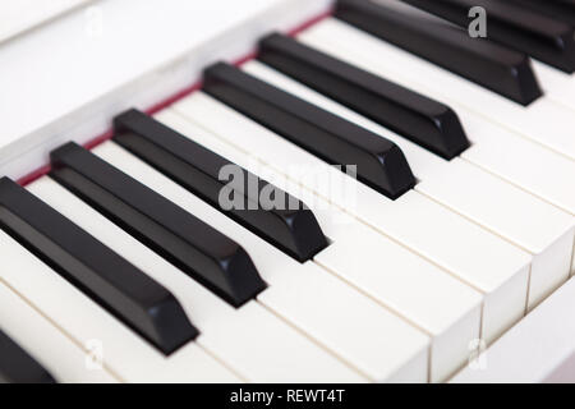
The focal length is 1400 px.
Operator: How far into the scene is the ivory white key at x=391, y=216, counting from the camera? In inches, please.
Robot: 18.2 in.
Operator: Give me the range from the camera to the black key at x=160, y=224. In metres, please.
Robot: 0.451 m.
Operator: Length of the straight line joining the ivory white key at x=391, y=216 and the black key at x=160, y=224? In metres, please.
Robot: 0.076 m.
